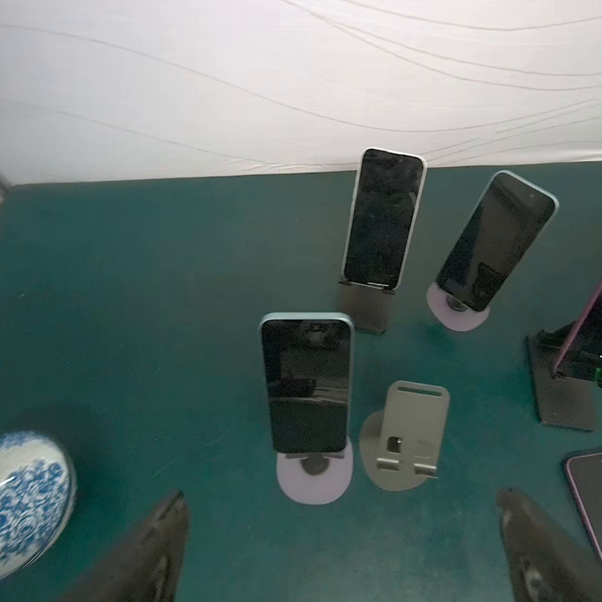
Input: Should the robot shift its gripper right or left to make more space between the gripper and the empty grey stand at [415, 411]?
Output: Left
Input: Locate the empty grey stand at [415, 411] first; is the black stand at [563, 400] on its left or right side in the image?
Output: Right
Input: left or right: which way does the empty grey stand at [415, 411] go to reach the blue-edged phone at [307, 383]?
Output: Left
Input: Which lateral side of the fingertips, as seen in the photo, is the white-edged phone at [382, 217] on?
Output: Right
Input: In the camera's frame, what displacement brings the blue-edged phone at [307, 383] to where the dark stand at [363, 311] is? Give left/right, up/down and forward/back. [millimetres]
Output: 58 mm to the right, 54 mm up, 189 mm forward
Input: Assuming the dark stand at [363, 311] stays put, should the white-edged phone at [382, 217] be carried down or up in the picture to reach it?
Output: Down
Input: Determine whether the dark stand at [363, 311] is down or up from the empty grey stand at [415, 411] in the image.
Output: Up
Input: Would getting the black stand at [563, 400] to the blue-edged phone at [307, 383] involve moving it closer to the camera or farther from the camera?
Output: Closer
